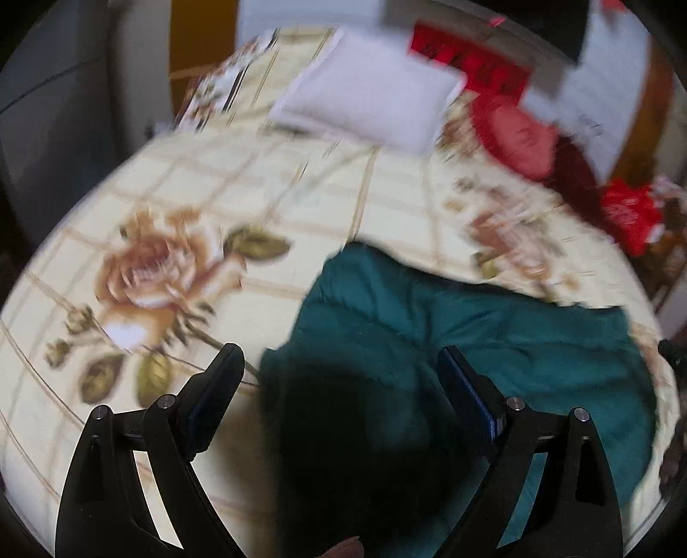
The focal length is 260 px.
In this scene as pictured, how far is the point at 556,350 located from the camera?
0.626 feet

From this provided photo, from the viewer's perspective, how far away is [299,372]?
167 millimetres

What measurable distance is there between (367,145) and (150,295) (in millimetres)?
500

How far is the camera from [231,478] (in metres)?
0.131

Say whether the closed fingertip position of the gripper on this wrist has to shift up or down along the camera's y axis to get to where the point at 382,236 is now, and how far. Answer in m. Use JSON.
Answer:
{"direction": "up", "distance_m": 0.089}

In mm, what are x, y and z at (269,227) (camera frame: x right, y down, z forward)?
(-83, -62, 297)

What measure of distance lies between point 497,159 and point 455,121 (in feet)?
0.670

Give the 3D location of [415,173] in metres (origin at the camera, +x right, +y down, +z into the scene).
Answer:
(0.144, -0.207, 0.467)

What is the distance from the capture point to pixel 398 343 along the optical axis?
19.2 cm

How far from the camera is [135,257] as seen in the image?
24.1cm

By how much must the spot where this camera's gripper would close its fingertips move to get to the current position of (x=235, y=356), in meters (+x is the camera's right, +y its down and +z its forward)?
(-0.044, -0.003, -0.029)

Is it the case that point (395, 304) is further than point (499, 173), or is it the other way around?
point (499, 173)

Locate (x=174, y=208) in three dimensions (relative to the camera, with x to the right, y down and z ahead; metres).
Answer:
(-0.227, -0.099, 0.301)

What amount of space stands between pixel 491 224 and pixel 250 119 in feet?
1.939

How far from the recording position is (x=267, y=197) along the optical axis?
0.336 meters

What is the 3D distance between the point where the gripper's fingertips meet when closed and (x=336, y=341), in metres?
0.055

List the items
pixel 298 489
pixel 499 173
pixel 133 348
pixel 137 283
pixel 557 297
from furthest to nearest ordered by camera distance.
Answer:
pixel 499 173, pixel 557 297, pixel 137 283, pixel 133 348, pixel 298 489

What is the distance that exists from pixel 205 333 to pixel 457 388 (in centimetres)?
19.5

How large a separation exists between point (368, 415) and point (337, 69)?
2.243 feet

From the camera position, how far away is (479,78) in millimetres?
669

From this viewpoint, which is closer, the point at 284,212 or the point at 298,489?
the point at 298,489

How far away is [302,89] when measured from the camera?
49.4 cm

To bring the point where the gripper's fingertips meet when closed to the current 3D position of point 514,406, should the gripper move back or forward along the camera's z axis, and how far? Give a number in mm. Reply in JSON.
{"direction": "back", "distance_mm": 65}

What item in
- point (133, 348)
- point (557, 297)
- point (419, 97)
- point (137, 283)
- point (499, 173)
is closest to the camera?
point (133, 348)

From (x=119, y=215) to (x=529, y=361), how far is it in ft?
1.722

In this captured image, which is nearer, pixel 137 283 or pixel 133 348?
pixel 133 348

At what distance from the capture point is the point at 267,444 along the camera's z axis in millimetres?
154
